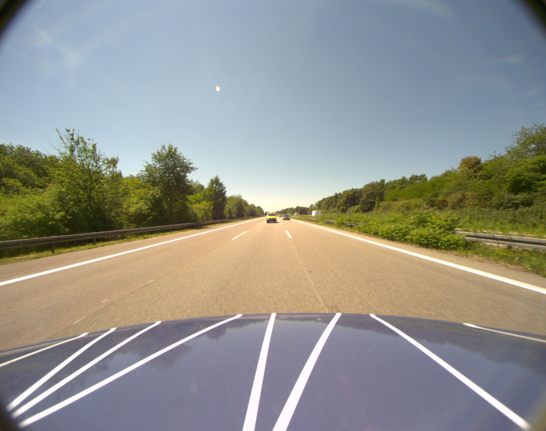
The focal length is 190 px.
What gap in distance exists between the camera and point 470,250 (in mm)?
7162

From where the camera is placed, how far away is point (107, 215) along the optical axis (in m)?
15.4

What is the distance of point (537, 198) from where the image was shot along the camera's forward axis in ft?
74.3

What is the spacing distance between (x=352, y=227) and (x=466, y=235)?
8833mm

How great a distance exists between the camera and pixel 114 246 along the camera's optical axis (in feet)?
37.2

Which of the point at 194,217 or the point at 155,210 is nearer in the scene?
the point at 155,210

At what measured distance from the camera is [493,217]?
25.8 meters

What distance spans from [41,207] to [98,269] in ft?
32.4

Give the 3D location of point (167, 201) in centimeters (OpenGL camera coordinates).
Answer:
(-1441, 220, -2603)

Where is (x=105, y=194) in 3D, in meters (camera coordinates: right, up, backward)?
(-14.16, 1.92, -16.13)

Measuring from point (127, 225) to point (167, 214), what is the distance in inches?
264

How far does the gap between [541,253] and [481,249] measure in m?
3.03

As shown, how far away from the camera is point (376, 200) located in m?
62.4

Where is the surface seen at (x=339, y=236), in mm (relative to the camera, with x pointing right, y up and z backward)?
(4601, -1316, -13555)

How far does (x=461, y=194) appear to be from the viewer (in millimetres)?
32120

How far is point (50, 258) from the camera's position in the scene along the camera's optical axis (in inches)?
319

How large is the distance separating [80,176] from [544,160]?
47.5m

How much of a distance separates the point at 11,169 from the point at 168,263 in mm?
28546

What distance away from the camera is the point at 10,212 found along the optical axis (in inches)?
411

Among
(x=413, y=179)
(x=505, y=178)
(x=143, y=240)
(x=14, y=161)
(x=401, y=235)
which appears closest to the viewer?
(x=401, y=235)

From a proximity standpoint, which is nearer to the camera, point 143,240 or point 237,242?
point 237,242

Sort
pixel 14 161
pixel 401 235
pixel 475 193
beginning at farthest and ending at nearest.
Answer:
pixel 475 193
pixel 14 161
pixel 401 235

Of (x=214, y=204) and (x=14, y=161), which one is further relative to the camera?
(x=214, y=204)
